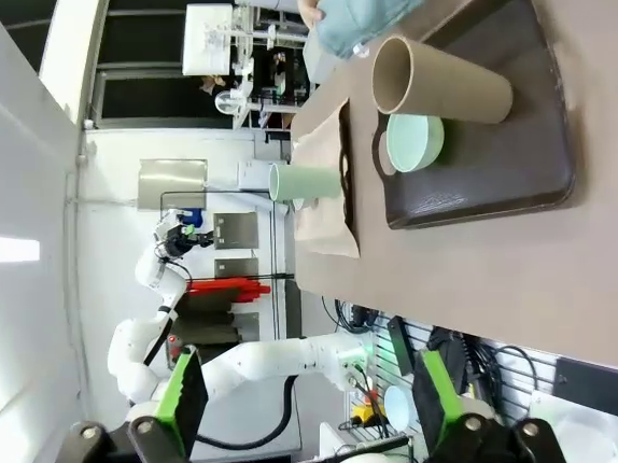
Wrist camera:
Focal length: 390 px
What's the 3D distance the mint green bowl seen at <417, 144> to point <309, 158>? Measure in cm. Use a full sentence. The distance of the mint green bowl seen at <417, 144> from point <309, 158> is about 59.4 centimetres.
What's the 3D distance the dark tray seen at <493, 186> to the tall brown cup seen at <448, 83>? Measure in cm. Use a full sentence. The distance of the dark tray seen at <493, 186> from the tall brown cup seen at <448, 83> is about 15.9 centimetres.
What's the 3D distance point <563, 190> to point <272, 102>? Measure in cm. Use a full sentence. The distance of point <563, 190> from point <272, 102> is about 324.0 centimetres.
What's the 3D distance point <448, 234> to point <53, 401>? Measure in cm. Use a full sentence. The distance of point <448, 234> from point <53, 401> is about 369.9 centimetres.
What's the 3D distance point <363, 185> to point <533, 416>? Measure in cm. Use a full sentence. The distance of point <363, 185> from point <533, 416> is about 55.8 centimetres.
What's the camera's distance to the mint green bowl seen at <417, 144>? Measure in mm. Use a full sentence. Measured from the camera, the mint green bowl seen at <417, 144> is 542 millimetres away.
